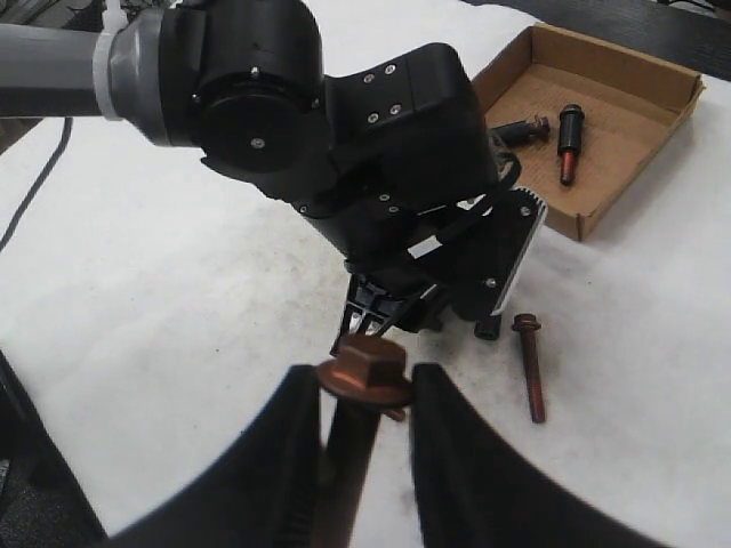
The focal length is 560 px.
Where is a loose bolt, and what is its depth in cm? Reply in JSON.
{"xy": [529, 367], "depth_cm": 39.3}
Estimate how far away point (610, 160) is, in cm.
46.0
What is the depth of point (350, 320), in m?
0.373
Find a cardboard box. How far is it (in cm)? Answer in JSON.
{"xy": [639, 137], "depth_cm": 46.2}
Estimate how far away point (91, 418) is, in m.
0.499
